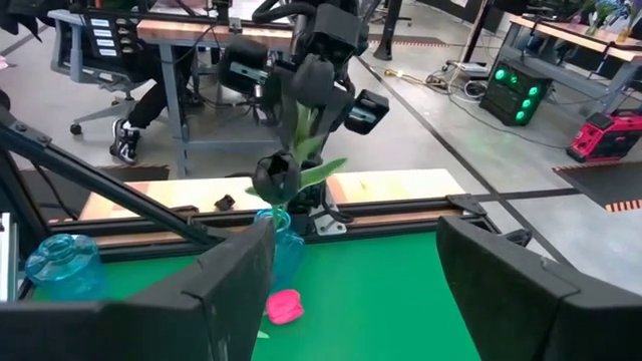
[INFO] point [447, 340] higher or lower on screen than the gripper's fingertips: Lower
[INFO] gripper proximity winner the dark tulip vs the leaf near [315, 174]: The dark tulip
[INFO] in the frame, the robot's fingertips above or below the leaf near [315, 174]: Below
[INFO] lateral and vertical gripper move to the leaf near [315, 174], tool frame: Left 17 millimeters, down 92 millimeters
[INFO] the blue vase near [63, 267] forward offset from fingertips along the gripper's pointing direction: 218 millimeters
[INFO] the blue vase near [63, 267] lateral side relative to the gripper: Left
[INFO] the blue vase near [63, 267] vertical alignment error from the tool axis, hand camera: Down 173 millimeters
